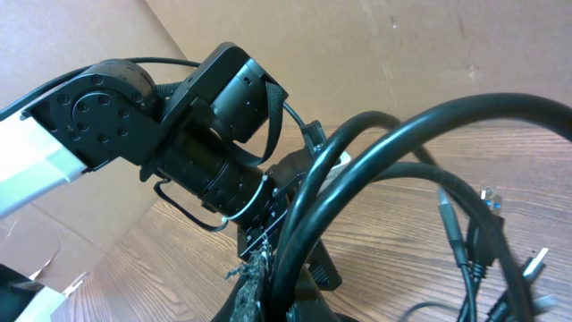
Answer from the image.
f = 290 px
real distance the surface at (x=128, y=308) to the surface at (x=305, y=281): 77.3 cm
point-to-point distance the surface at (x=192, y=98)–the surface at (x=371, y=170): 18.3 cm
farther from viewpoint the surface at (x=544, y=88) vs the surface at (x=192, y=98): The surface at (x=544, y=88)
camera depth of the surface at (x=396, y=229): 46.7 cm
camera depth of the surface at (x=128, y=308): 67.2 cm
